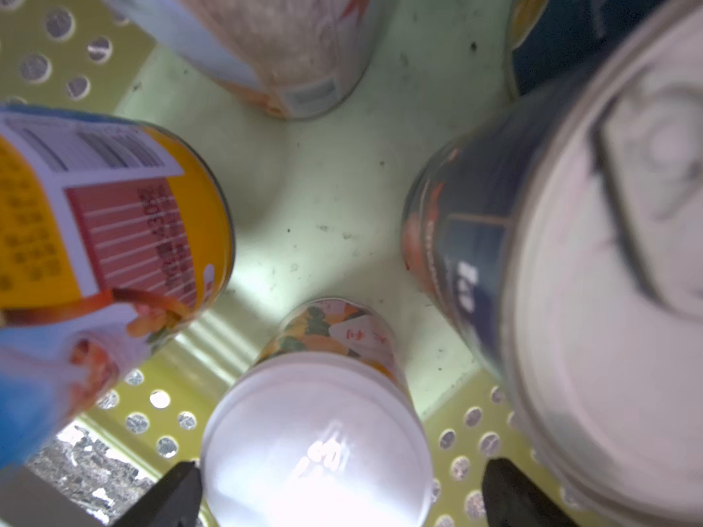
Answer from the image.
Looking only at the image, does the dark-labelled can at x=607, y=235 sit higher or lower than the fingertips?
Higher.
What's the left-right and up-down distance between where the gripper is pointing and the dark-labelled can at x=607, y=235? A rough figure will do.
Right: 35 mm / up: 75 mm.
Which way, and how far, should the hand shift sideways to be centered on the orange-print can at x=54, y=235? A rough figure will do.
Left: 49 mm.
